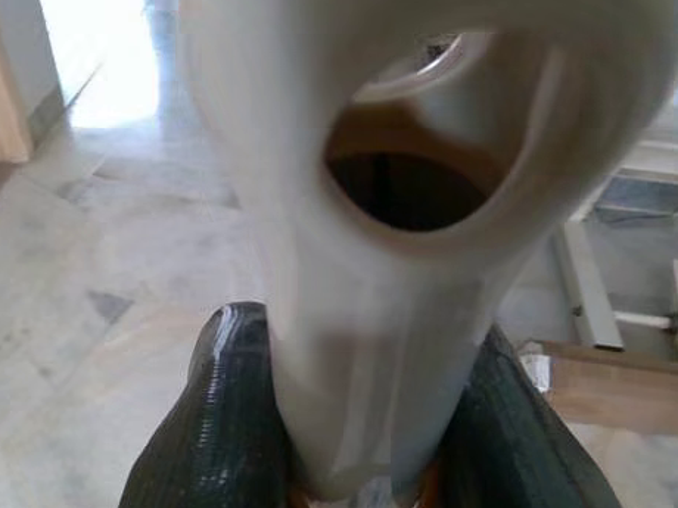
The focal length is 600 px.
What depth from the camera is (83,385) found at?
0.94m

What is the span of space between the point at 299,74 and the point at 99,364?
1016 millimetres

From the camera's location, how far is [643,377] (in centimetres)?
94.1

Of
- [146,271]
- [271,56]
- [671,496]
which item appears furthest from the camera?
[146,271]

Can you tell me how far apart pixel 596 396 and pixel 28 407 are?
884 mm

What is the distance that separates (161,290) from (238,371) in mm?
1091

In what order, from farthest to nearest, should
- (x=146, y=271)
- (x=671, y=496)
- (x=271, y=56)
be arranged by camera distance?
(x=146, y=271) → (x=671, y=496) → (x=271, y=56)

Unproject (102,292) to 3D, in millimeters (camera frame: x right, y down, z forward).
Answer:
(-441, 71, 1092)

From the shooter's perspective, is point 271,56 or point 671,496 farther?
point 671,496

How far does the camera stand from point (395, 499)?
6.9 cm

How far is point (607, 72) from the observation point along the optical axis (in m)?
0.06

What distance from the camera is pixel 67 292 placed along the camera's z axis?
1082 millimetres

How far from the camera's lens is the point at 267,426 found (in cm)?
6.5

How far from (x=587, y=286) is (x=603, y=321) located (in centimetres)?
8.6

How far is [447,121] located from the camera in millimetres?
66

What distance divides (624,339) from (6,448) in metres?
1.04

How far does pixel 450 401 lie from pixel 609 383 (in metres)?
0.98

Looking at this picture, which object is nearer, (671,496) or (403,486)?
(403,486)

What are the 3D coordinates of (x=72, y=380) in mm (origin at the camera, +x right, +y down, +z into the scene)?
(-432, 206, 940)

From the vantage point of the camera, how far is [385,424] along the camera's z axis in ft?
0.20

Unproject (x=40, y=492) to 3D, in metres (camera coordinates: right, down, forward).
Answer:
(-0.421, 0.337, 0.801)

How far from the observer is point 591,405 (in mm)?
953

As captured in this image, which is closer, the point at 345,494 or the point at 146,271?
the point at 345,494
